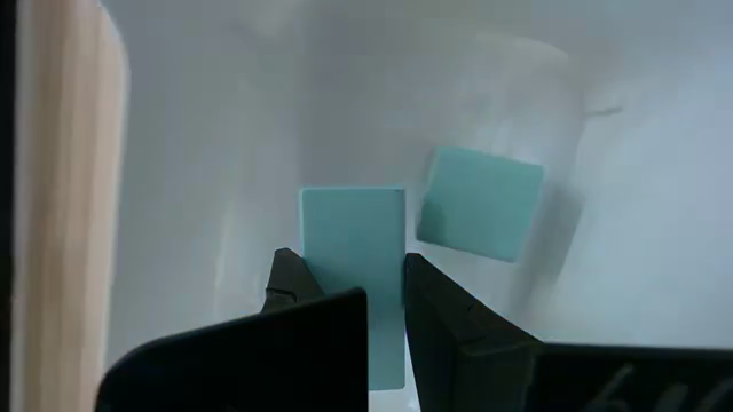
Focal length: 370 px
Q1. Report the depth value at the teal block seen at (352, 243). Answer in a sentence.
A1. The camera is separated from the teal block seen at (352, 243) by 3.9 inches.

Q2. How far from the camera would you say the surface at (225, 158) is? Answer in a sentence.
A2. The z-distance from the camera to the surface at (225, 158) is 5.7 inches.

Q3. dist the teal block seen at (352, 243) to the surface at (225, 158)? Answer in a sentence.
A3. Between the teal block seen at (352, 243) and the surface at (225, 158), the distance is 3.0 inches.

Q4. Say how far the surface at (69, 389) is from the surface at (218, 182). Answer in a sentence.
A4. From the surface at (69, 389) to the surface at (218, 182) it is 5.2 inches.

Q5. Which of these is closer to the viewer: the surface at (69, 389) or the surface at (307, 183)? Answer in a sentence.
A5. In this photo, of the surface at (69, 389) and the surface at (307, 183), the one closer to the camera is the surface at (307, 183).

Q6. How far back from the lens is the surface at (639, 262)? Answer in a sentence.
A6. The surface at (639, 262) appears at a camera distance of 5.2 inches.

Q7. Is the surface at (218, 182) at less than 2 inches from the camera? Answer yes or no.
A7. No

